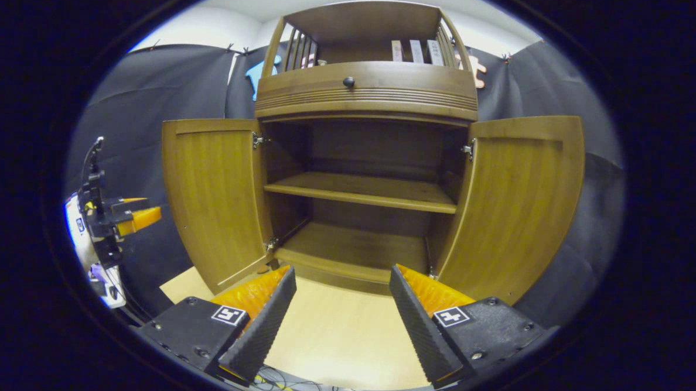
the light wood table at pixel (342, 333) distance to camera: 384 millimetres
nearer the camera, point (421, 278) or point (374, 160): point (421, 278)
point (388, 68) depth value: 318 millimetres
range the light wood table at pixel (342, 333) to point (421, 278): 459 millimetres
Distance (point (388, 68), point (374, 160)): 451 millimetres
depth of point (309, 77): 366 millimetres
point (300, 70) z-depth: 364 millimetres
depth of point (503, 199): 212 millimetres
